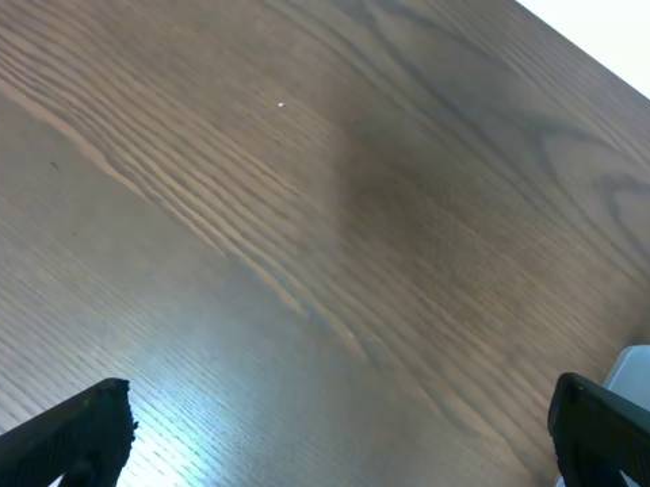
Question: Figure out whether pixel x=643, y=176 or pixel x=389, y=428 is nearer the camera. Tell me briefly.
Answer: That's pixel x=389, y=428.

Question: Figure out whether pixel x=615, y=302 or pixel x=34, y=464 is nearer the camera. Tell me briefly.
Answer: That's pixel x=34, y=464.

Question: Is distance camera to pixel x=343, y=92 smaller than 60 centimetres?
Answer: Yes.

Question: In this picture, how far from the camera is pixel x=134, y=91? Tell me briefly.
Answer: It's 36.3 centimetres away.

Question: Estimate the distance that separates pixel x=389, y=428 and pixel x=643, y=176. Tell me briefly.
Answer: It comes to 32.3 centimetres.

